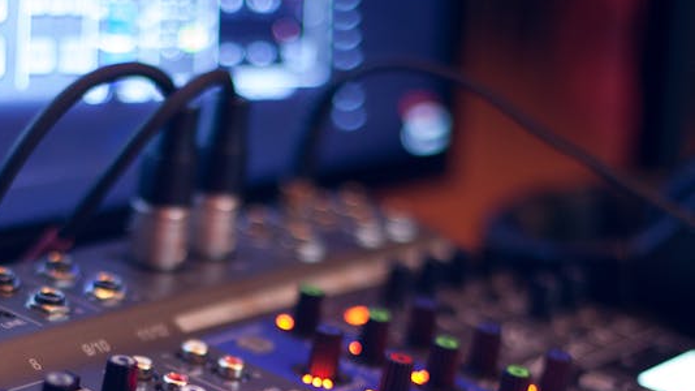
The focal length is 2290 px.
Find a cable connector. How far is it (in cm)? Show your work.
Location: (165, 197)
Opposite edges: (151, 269), (182, 110)
Size in pixels = sqrt((182 - 151)**2 + (269 - 110)**2) = 162 px
Physical size ~ 5.4 cm
Distance = focal length * physical size / size in pixels = 2290 * 5.4 / 162 = 76.3 cm
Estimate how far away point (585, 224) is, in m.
0.96
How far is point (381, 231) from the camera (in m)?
0.84
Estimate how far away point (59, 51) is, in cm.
77.7
